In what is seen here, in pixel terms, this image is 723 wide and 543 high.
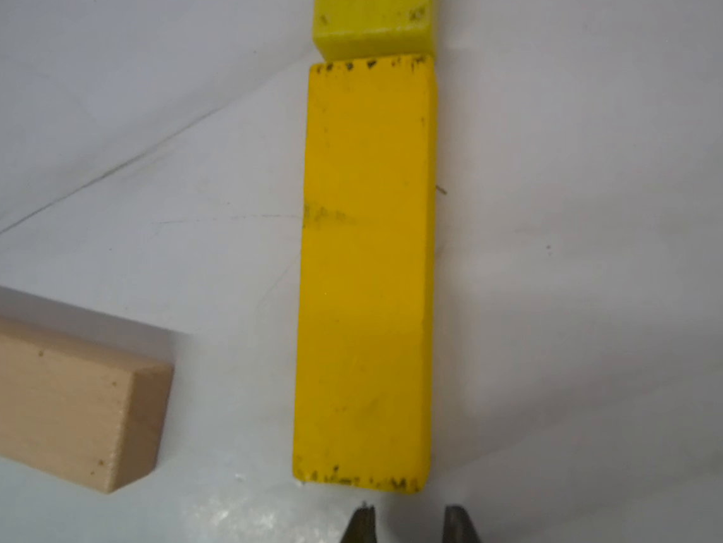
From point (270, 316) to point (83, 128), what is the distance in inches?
3.13

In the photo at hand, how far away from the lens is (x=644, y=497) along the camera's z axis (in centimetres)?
8.5

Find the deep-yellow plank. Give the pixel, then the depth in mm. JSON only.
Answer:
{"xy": [364, 273], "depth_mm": 93}

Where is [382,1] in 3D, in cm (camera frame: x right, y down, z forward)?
(0.5, -5.7, 9.9)

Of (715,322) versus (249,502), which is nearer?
(715,322)

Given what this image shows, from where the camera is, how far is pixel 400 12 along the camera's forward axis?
9.7 centimetres

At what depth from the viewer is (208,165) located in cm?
12.4

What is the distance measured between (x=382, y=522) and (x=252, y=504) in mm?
35

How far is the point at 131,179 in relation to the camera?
0.130 metres

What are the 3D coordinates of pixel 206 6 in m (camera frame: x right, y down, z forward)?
(-0.043, -0.069, 0.129)

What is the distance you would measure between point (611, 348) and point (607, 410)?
13mm

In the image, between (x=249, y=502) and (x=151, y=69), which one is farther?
(x=151, y=69)

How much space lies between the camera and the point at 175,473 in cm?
11.8

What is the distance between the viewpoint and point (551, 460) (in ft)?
0.298

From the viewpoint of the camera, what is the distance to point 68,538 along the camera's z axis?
0.125 meters

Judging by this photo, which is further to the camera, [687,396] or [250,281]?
[250,281]

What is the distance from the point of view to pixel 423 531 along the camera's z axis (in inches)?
3.85

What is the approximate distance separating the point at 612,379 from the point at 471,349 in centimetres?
3.2
